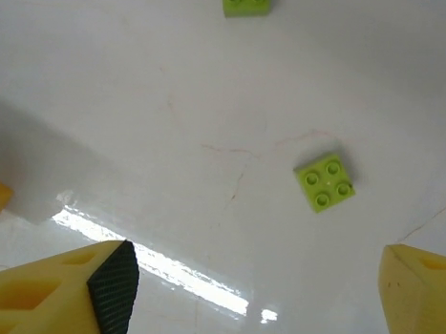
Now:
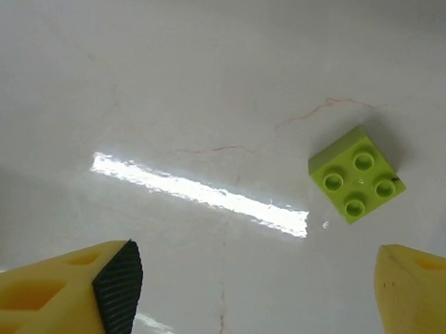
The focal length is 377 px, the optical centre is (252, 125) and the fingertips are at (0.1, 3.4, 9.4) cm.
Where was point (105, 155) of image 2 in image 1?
[149, 139]
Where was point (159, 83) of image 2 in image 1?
[204, 97]
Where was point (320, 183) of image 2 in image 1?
[302, 179]
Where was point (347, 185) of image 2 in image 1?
[319, 184]
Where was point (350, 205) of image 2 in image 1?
[319, 198]
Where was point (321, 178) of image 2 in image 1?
[303, 176]
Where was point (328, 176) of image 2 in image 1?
[308, 175]
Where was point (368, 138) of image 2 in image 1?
[337, 156]
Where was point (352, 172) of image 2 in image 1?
[324, 175]
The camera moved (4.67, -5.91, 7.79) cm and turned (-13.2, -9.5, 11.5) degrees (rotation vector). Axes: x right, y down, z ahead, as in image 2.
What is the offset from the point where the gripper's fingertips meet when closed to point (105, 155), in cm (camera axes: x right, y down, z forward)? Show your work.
Same point in image 1: (149, 139)
Lens distortion: small
Corrected for the turn = (149, 139) rotated by (13.2, 9.5, -11.5) degrees = (209, 66)
Shift in x = 209 - 105 = 104 px
Pixels from centre = 209 - 252 = -43 px
Depth = (focal length · move right - pixels from centre · move ahead) / shift = (377 · 4.67 - (-43) · 7.79) / 104 = (1760.59 - (-334.97)) / 104 = 2095.56 / 104 = 20.1 cm
Right of the camera = (x - centre x) · depth / focal length = (105 - 252) · 20.1 / 377 = -7.8 cm
Down from the camera = (y - centre y) · depth / focal length = (155 - 125) · 20.1 / 377 = 1.6 cm
From the fingertips = (right, down, depth) - fingertips = (-7.8, 1.6, 20.1) - (0.1, 3.4, 9.4) = (-7.9, -1.8, 10.7) cm
Between the fingers? no
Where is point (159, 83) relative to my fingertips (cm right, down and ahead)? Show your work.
Same point in image 1: (204, 97)
Lens distortion: small
Corrected for the turn = (204, 97) rotated by (13.2, 9.5, -11.5) degrees = (252, 12)
Shift in x = 252 - 159 = 93 px
Pixels from centre = 252 - 252 = 0 px
Depth = (focal length · move right - pixels from centre · move ahead) / shift = (377 · 4.67 - 0 · 7.79) / 93 = (1760.59 - 0) / 93 = 1760.59 / 93 = 18.9 cm
Right of the camera = (x - centre x) · depth / focal length = (159 - 252) · 18.9 / 377 = -4.7 cm
Down from the camera = (y - centre y) · depth / focal length = (83 - 125) · 18.9 / 377 = -2.1 cm
From the fingertips = (right, down, depth) - fingertips = (-4.7, -2.1, 18.9) - (0.1, 3.4, 9.4) = (-4.8, -5.5, 9.5) cm
Between the fingers? no
